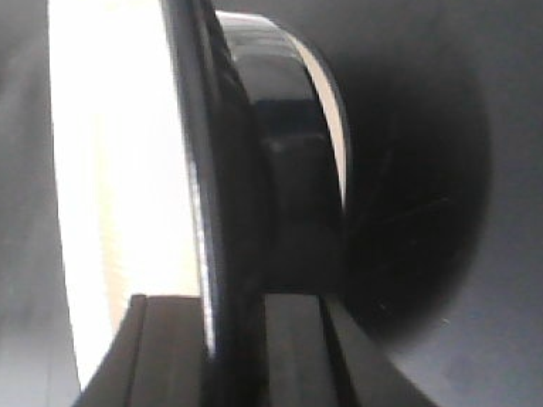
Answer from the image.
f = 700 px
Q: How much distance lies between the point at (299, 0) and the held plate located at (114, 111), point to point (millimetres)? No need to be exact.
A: 255
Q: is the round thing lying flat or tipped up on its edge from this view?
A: tipped up on its edge
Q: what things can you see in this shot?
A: a round plate-like dish, gripper fingers, a dark surface
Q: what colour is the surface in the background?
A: it's dark grey, almost black in places.
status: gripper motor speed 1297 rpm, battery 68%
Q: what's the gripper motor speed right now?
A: the gripper motor speed is 1297 rpm.
